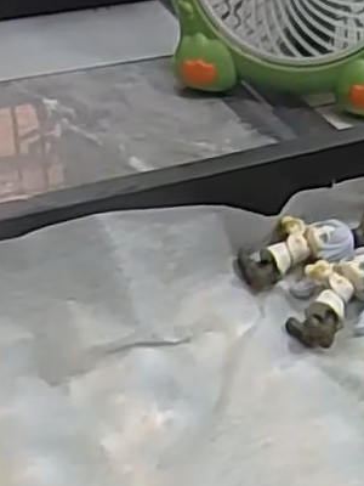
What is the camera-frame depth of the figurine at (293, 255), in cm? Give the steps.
Edge pixels: (237, 271), (347, 225)
Actual size parallel to the image plane: about 6.6 cm
Apparent size = sqrt((347 - 237)^2 + (271 - 225)^2) = 119 px
Focal length: about 820 px
Depth = focal length * actual size / apparent size = 820 * 6.6 / 119 = 45.5 cm
